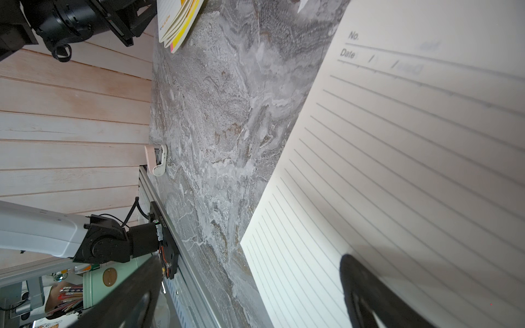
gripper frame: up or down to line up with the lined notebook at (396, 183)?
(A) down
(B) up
B
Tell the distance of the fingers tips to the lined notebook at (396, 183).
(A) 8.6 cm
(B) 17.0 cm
A
